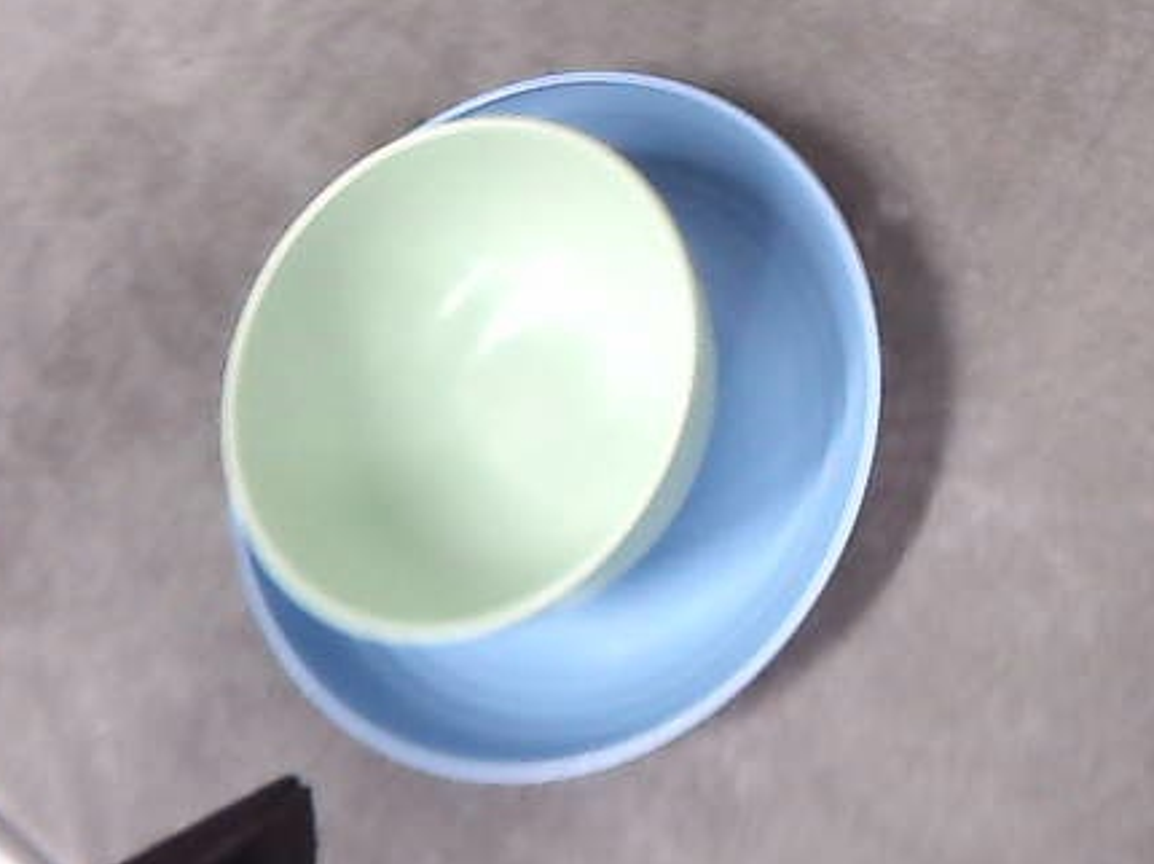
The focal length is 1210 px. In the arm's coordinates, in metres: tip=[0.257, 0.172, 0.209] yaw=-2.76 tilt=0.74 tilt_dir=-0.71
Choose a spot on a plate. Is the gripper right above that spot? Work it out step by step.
Plate: pixel (787, 419)
Where the gripper would land: (1055, 838)
Offset right in the image ≈ -0.063 m
Offset up in the image ≈ 0.108 m
Image right, in the arm's axes = (cos(yaw), sin(yaw)) = (cos(-2.76), sin(-2.76)) = (-0.928, -0.372)
Image up, in the arm's axes = (-sin(yaw), cos(yaw)) = (0.372, -0.928)
Move = offset right · image right + offset up · image up = -0.063 · (-0.928, -0.372) + 0.108 · (0.372, -0.928) = (0.099, -0.077) m
Goal = tip + move = (0.257, 0.172) + (0.099, -0.077) = (0.356, 0.095) m
Length of the move = √(0.099² + (-0.077)²) = 0.125 m
Lined up (within 0.02 m)? 0.125 ≥ 0.02, so no
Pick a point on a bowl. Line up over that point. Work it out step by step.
Bowl: pixel (462, 366)
Where the gripper would land: (1055, 838)
Offset right in the image ≈ -0.160 m
Offset up in the image ≈ 0.133 m
Image right, in the arm's axes = (cos(yaw), sin(yaw)) = (cos(-2.76), sin(-2.76)) = (-0.928, -0.372)
Image up, in the arm's axes = (-sin(yaw), cos(yaw)) = (0.372, -0.928)
Move = offset right · image right + offset up · image up = -0.160 · (-0.928, -0.372) + 0.133 · (0.372, -0.928) = (0.198, -0.064) m
Goal = tip + move = (0.257, 0.172) + (0.198, -0.064) = (0.455, 0.108) m
Length of the move = √(0.198² + (-0.064)²) = 0.208 m
Lined up before moving (within 0.02 m)? 0.208 ≥ 0.02, so no
